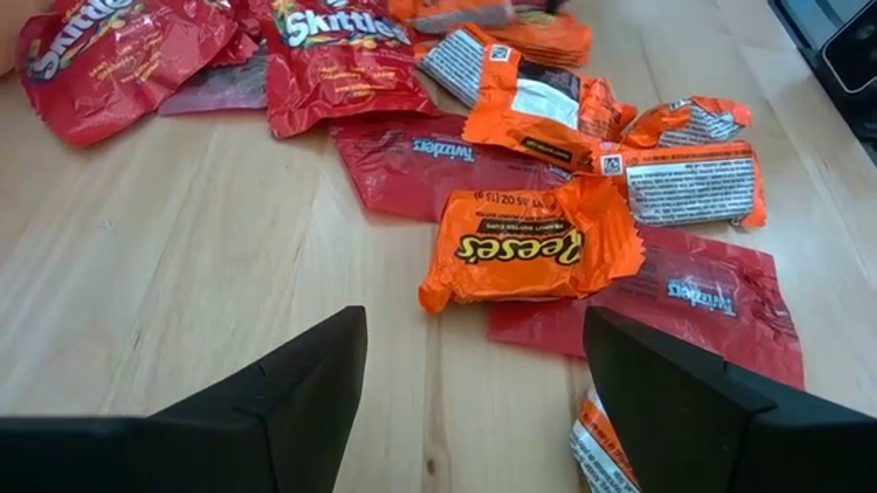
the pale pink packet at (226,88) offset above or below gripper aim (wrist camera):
up: 6 cm
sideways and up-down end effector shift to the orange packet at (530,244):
right: 2 cm, then up: 0 cm
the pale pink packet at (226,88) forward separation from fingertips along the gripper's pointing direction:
11 cm
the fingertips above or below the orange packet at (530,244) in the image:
below
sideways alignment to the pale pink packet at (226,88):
left: 10 cm
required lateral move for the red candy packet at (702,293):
right
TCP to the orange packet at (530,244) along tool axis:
5 cm
